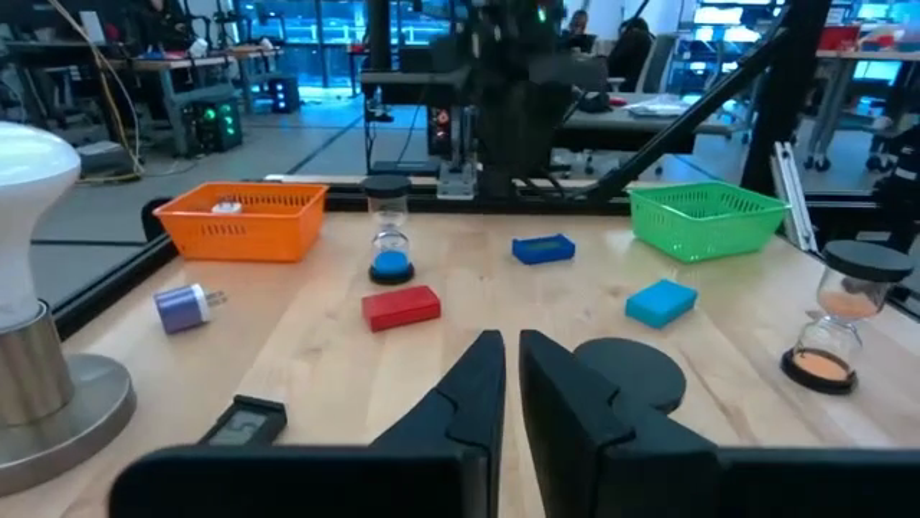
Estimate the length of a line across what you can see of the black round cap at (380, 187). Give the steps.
Real size ≈ 4.1 cm
Edge pixels: (362, 187), (408, 187)
Size in the image = 408 - 362 = 46 px
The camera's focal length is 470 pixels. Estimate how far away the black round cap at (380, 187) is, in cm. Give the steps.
Depth = focal length * real size / size in the image = 470 * 4.1 / 46 = 41.9 cm
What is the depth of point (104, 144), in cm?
342.8
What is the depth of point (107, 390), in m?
0.288
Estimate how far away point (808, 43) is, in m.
0.542
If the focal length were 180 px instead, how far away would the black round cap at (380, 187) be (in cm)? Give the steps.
Depth = focal length * real size / size in the image = 180 * 4.1 / 46 = 16.0 cm
